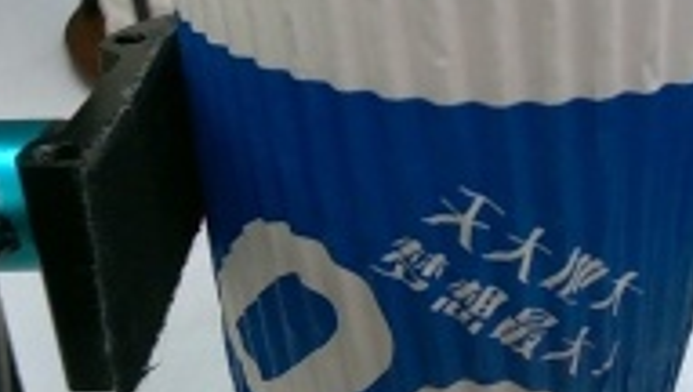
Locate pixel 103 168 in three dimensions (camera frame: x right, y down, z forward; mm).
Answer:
(-23, -3, 76)

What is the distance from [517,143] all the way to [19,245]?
0.053 meters

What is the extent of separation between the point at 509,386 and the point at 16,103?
28.8 cm

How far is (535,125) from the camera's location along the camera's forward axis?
0.214ft

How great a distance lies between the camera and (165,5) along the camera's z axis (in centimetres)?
29.4

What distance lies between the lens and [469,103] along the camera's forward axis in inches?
2.54

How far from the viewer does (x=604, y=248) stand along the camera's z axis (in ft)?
0.240

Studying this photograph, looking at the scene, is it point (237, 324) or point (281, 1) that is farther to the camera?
point (237, 324)

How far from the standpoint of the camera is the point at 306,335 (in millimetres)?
85

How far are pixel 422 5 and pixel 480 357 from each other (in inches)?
1.43

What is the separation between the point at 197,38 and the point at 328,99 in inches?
0.71

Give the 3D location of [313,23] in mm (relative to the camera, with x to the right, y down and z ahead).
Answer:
(-3, -14, 65)

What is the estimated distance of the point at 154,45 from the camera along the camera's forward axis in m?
0.093

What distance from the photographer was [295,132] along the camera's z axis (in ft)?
0.237

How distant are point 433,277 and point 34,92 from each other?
0.949ft

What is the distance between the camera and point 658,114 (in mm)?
67

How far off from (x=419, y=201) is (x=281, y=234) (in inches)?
0.64

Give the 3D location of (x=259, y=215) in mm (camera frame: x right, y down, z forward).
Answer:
(-9, 2, 81)

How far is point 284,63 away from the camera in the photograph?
0.069 meters
